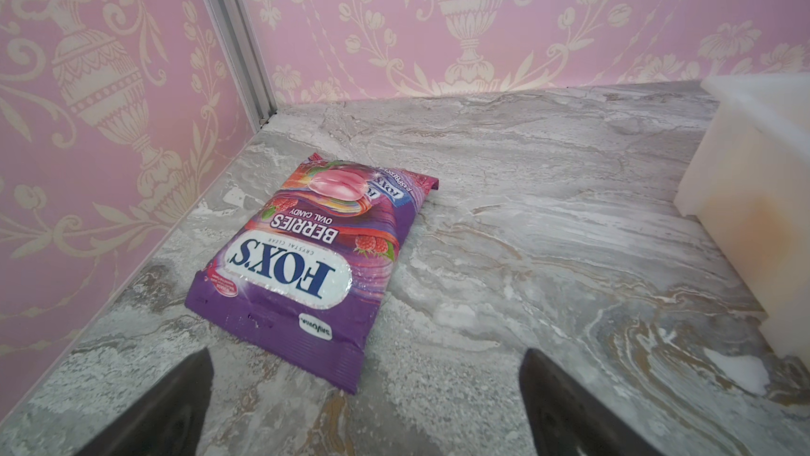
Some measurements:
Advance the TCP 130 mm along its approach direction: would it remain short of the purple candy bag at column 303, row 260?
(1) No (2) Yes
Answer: (1)
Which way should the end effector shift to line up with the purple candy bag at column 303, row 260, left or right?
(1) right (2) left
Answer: (2)
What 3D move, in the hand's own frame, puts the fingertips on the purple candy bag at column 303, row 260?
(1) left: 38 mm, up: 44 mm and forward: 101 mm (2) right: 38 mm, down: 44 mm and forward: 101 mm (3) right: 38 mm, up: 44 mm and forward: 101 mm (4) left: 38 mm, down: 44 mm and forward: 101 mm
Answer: (4)
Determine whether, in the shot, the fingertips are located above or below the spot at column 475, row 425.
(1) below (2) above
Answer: (2)
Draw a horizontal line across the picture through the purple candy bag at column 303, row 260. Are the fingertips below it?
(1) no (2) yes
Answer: (2)
